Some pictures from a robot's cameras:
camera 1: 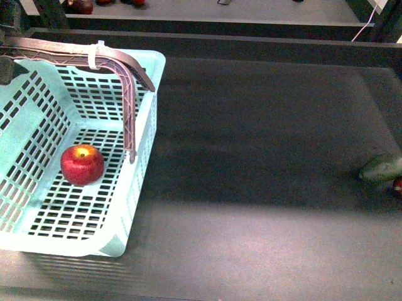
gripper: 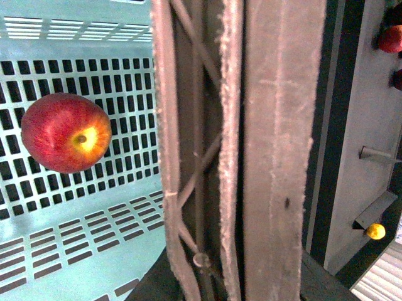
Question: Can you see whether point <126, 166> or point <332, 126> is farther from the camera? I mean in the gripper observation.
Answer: It's point <332, 126>.

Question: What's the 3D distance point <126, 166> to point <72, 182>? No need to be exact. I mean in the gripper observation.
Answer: approx 7 cm

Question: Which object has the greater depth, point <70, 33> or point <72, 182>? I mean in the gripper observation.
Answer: Probably point <72, 182>.

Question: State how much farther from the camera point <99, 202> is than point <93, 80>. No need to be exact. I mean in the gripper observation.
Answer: By about 4 cm.

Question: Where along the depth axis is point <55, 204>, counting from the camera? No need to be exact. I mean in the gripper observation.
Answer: Approximately 30 cm.

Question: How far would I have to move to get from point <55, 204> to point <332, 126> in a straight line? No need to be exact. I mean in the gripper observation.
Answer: I get 59 cm.

